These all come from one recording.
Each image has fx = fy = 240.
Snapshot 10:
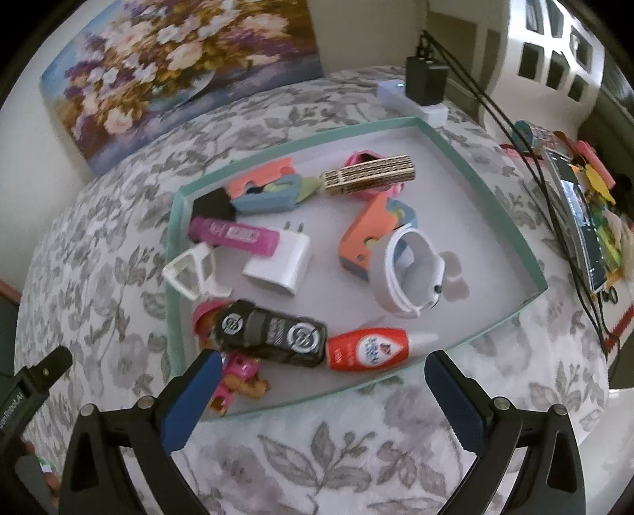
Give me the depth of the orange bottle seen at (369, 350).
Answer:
14.3 cm
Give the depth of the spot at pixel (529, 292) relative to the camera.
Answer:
15.2 cm
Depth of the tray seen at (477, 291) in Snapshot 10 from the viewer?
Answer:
16.5 cm
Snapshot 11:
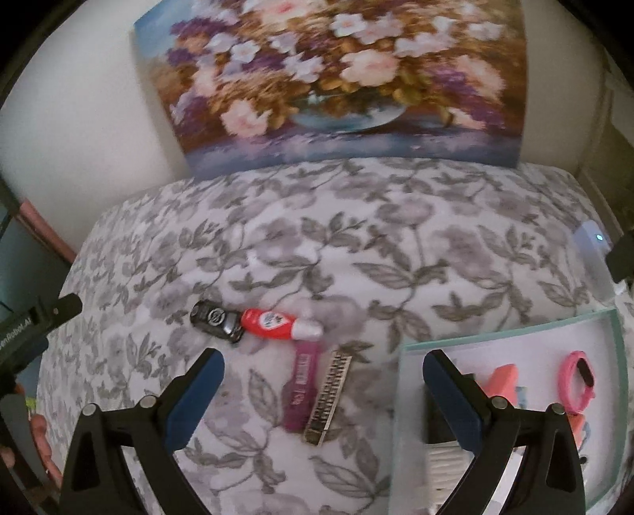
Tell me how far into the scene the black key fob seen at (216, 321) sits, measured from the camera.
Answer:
21.5 cm
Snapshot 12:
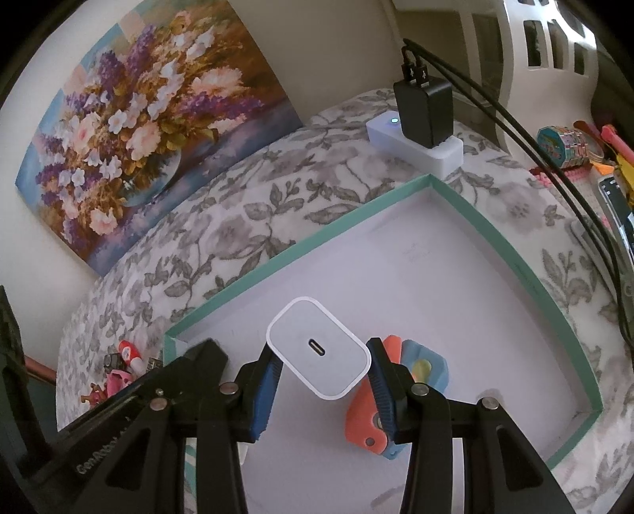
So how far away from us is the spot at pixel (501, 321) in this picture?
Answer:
13.1 cm
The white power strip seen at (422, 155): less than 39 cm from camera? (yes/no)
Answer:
yes
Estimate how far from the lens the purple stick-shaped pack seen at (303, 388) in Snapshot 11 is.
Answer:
18.6 cm
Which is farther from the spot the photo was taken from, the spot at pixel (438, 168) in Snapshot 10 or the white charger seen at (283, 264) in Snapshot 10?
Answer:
the spot at pixel (438, 168) in Snapshot 10
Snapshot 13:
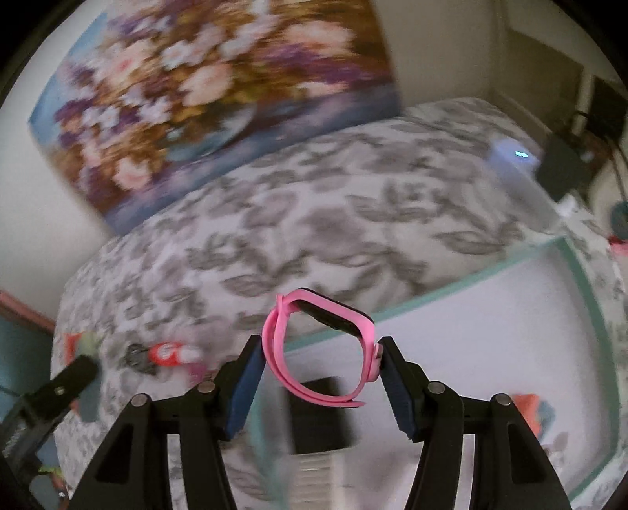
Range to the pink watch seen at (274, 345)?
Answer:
11.2 cm
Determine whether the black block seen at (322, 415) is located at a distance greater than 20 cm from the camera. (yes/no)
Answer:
no
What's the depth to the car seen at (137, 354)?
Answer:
20.7 cm
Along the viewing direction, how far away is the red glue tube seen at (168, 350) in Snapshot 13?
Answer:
20.5 cm
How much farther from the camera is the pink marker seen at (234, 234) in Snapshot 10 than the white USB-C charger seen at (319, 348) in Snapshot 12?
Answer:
7.6 cm
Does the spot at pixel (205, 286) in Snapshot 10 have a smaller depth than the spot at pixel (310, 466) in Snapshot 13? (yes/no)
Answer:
no
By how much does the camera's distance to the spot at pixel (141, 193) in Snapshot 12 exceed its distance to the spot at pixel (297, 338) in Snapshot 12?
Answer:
24.8 cm
